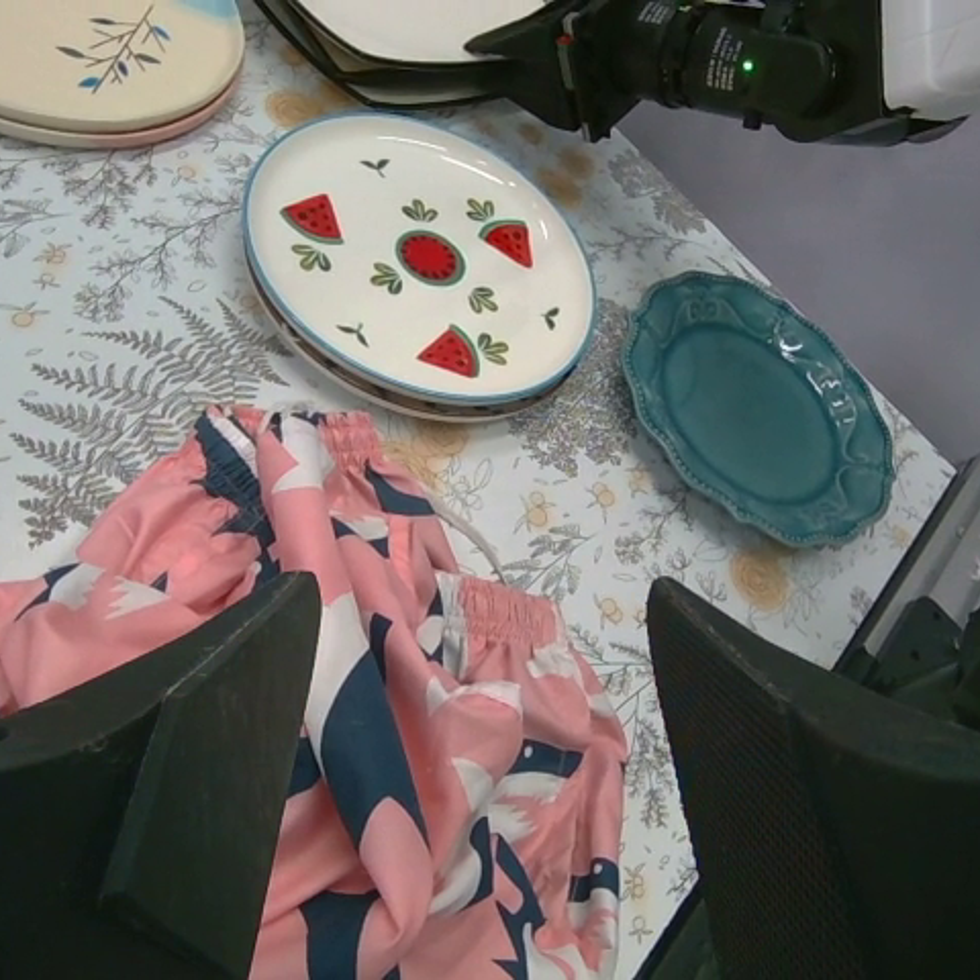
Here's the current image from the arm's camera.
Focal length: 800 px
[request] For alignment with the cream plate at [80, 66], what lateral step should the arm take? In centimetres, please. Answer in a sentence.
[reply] I need to move sideways to line up with the cream plate at [80, 66], and the move is 22.0 cm to the left.
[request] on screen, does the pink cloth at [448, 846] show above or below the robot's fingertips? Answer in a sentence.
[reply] The pink cloth at [448, 846] appears below the robot's fingertips in the picture.
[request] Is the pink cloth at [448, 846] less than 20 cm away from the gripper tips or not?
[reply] yep
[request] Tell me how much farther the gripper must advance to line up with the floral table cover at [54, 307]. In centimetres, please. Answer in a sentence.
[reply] The forward distance from the fingertips along the approach axis to the floral table cover is 22.7 cm.
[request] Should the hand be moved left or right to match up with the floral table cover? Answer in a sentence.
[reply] To reach the floral table cover, the hand has to go left.
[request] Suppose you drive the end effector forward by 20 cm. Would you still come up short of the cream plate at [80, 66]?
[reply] yep
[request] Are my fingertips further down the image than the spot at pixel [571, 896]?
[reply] Nope.
